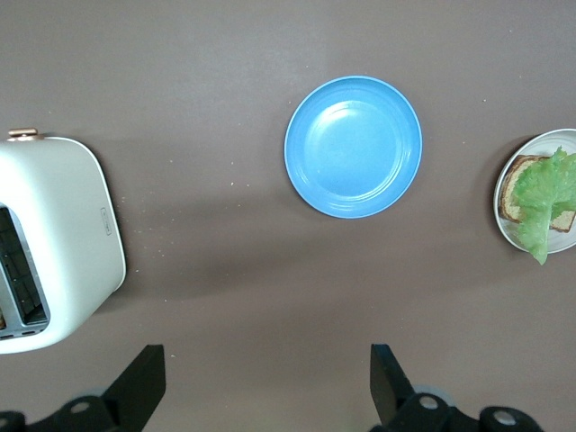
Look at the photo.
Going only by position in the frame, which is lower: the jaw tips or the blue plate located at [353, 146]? the jaw tips
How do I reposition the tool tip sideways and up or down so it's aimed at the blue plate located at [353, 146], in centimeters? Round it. right 10 centimetres, up 14 centimetres
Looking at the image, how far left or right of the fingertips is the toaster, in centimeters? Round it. left 23 centimetres
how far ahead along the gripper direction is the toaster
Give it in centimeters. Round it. 20 centimetres
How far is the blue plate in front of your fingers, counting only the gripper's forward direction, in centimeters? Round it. 35 centimetres
